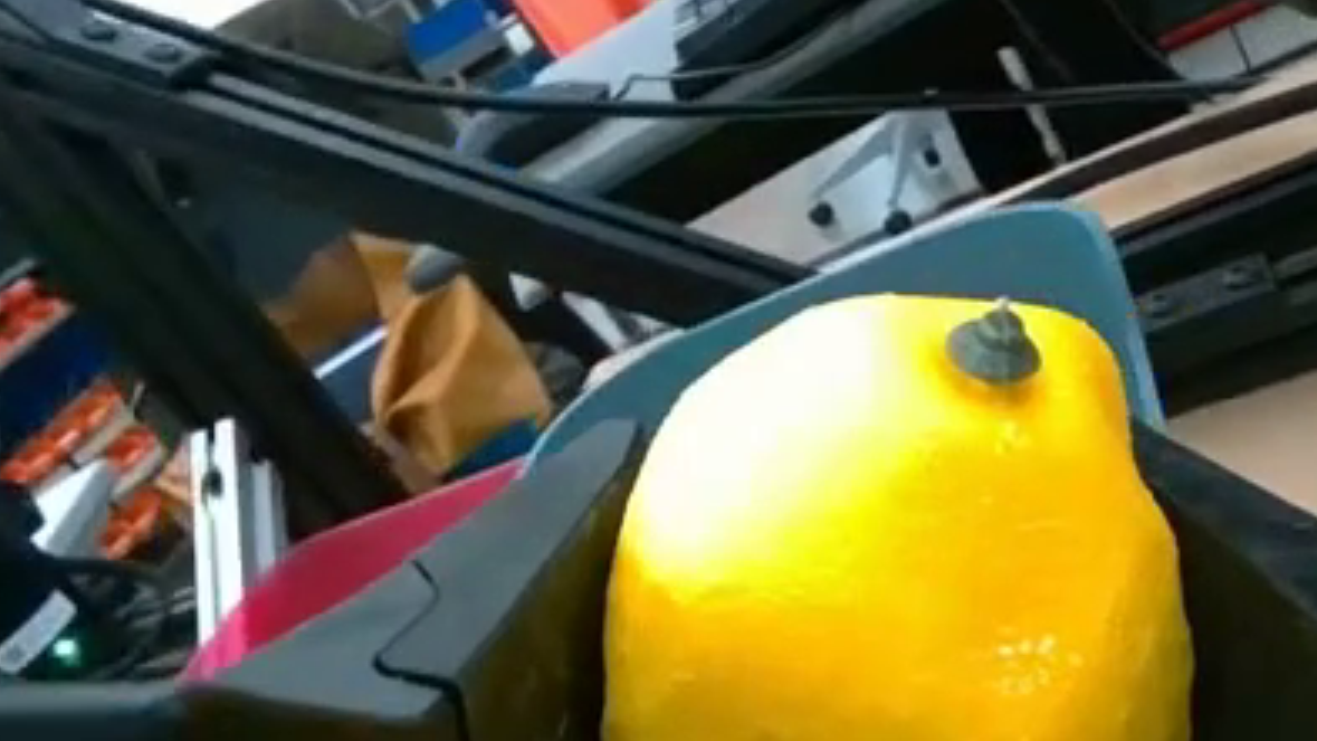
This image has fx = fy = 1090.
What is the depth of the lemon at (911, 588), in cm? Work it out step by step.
True size ≈ 4.2 cm
Endpoints: (611, 588), (1177, 588)
Apparent size = 1177 − 611 = 566 px
Depth = focal length × true size / apparent size = 1090 × 4.2 / 566 = 8.1 cm
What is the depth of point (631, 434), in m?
0.101
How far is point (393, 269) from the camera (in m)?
1.202
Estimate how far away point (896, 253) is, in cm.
27.0
